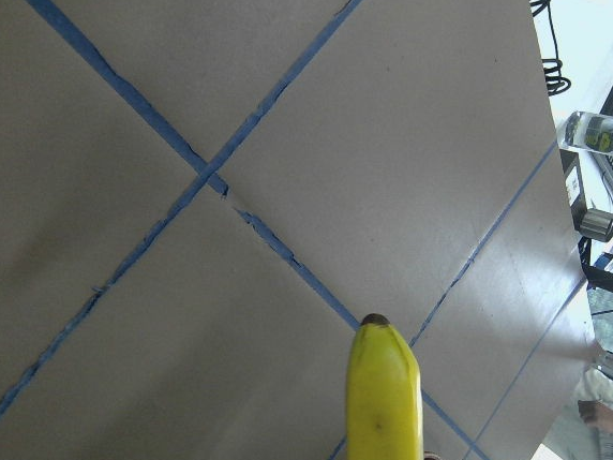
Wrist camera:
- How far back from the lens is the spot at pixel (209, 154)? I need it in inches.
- The depth is 14.2 inches.
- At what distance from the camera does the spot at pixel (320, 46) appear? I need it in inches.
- Depth: 15.5 inches.
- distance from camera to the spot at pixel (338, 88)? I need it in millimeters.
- The spot at pixel (338, 88) sits about 419 millimeters away.
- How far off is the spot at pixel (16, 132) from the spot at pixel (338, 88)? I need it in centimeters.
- Approximately 24.4 centimeters.
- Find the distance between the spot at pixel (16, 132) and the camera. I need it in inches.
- The camera is 10.9 inches from the spot at pixel (16, 132).
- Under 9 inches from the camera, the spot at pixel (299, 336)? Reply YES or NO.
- NO
